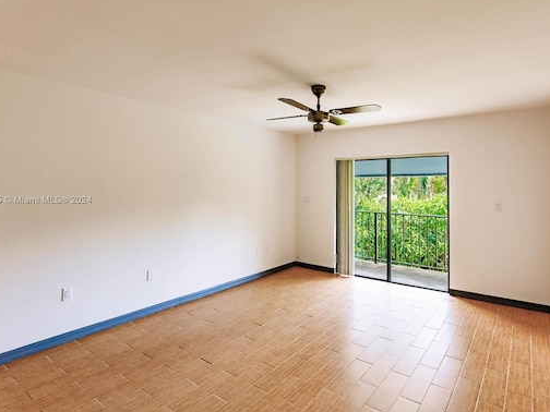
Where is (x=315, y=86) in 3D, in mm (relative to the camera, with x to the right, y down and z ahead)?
(385, -1103, 3005)

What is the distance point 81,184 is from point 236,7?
8.26ft

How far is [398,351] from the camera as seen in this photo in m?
2.93

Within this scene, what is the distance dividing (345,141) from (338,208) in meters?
1.14

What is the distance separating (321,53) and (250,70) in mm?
653

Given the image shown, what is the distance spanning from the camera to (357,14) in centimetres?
180

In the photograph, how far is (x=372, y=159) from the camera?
17.0 ft

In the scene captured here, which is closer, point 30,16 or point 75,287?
point 30,16

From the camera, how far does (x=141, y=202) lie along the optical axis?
3.92 meters

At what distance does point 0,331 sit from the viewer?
298 centimetres

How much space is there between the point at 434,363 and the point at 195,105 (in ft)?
11.9

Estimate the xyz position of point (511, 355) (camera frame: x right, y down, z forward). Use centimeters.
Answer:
(207, 131, 275)

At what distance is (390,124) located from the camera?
477 cm

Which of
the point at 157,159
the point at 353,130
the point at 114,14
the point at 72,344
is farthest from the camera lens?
the point at 353,130

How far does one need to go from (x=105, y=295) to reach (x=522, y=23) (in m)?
4.23

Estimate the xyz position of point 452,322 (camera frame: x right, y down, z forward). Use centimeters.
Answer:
(195, 127, 350)

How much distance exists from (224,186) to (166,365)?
2.54 meters

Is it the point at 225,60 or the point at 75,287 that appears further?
the point at 75,287

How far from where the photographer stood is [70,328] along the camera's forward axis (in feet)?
11.1

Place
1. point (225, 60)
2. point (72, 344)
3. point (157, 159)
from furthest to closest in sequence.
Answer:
1. point (157, 159)
2. point (72, 344)
3. point (225, 60)

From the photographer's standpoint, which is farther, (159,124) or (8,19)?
(159,124)

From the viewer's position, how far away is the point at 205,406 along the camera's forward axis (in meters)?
2.31

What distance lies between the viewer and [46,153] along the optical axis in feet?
10.5
